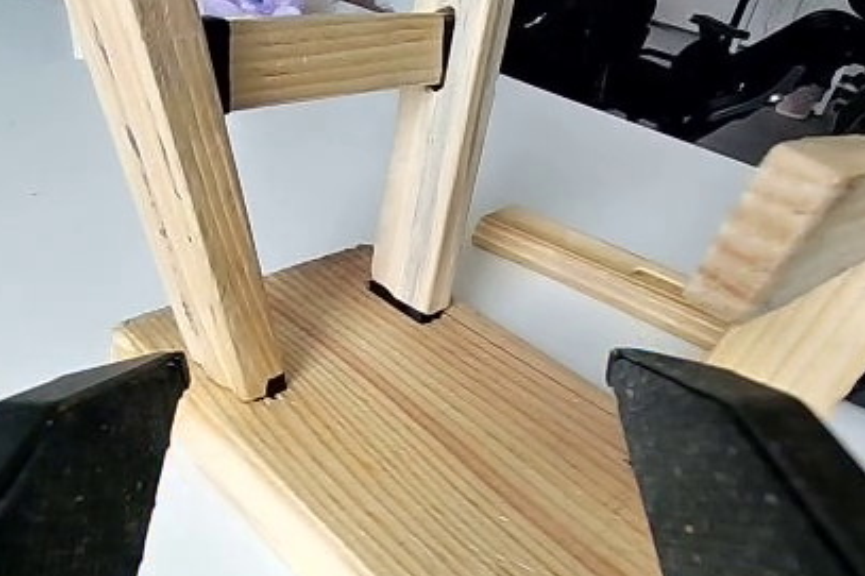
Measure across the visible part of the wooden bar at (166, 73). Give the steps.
Actual size: about 3.3 cm
Endpoints: (100, 95), (209, 60)
Size in pixels = sqrt((209 - 100)^2 + (95 - 60)^2) = 114 px
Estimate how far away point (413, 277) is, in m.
0.281
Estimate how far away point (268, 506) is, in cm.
20.6
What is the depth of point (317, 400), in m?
0.240
